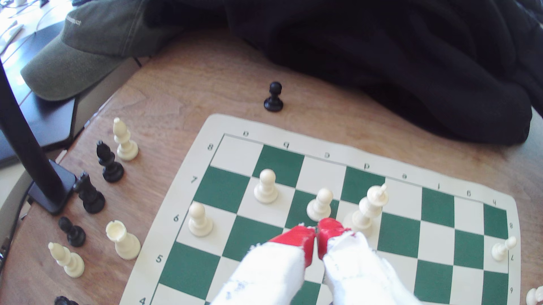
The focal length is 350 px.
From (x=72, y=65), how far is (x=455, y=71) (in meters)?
0.411

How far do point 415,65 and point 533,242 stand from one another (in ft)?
0.777

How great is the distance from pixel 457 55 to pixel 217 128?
0.247m

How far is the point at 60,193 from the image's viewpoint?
24.2 cm

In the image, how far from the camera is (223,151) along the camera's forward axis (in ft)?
0.981

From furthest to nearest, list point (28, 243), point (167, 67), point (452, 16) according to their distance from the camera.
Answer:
point (167, 67), point (452, 16), point (28, 243)

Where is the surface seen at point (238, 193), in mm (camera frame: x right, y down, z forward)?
(-37, 27, 276)

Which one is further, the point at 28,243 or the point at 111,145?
the point at 111,145

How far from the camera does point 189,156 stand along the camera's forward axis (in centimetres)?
29.2

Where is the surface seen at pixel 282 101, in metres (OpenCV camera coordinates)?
(-0.002, -0.058, 0.347)

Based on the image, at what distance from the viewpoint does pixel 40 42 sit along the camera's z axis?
1.271 ft

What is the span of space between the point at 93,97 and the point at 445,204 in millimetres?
380

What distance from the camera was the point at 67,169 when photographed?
0.266m

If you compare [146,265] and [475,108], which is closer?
[146,265]

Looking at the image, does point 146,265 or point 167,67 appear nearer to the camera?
point 146,265

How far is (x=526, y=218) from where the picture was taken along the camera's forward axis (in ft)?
0.951

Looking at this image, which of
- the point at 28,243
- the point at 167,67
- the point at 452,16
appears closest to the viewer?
the point at 28,243

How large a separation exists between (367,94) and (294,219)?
0.581 feet

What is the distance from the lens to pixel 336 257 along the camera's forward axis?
0.094 m

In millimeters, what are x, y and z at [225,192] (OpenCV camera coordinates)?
(-48, 26, 274)

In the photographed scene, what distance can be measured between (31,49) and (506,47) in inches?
26.52

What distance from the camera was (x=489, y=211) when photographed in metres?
0.290

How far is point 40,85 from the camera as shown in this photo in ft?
0.952
